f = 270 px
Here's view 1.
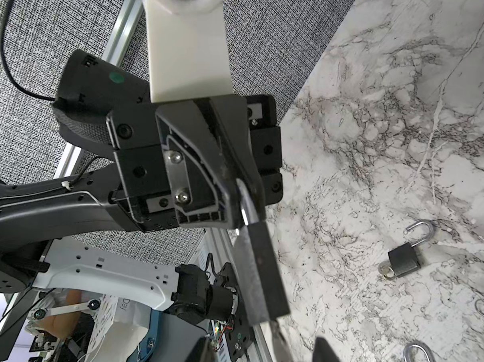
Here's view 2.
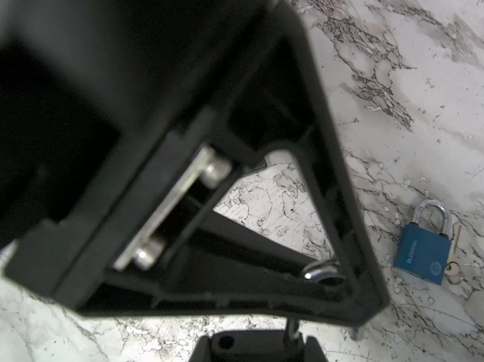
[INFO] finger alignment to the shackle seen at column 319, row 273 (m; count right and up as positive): [0.019, 0.031]
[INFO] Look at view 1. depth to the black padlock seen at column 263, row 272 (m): 0.083
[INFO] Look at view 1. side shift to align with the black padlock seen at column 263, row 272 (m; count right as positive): 0.001
